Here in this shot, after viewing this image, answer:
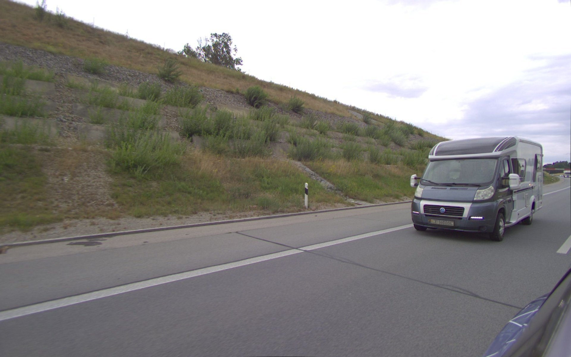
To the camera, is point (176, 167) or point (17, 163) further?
point (176, 167)

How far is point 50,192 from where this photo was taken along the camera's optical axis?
29.2 ft

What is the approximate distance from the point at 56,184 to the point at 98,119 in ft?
24.8

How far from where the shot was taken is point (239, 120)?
76.7ft

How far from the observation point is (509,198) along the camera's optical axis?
7.26 metres

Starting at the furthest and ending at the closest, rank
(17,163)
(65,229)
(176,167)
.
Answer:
(176,167), (17,163), (65,229)

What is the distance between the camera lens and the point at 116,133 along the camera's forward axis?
1548 centimetres

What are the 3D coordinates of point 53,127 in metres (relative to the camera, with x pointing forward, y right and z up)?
(13.74, -10.60, 2.13)

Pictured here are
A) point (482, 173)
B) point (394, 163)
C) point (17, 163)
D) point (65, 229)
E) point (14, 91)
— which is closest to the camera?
point (65, 229)

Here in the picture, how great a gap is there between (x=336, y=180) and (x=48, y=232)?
46.6ft

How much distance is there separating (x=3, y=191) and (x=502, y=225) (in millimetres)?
13080

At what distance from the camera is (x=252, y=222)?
9539 mm

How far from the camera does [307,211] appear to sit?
12.0 metres

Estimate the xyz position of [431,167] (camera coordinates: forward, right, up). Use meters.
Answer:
(8.81, 4.46, 0.22)

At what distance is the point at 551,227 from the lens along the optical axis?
869cm

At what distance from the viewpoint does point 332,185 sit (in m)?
17.4

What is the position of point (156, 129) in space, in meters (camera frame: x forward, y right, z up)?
(16.93, -7.15, 2.53)

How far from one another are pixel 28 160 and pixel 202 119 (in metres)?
12.5

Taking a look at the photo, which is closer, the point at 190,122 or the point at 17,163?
the point at 17,163

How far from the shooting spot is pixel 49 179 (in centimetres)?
940

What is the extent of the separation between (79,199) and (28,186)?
1.36 metres

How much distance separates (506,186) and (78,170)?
1304 cm
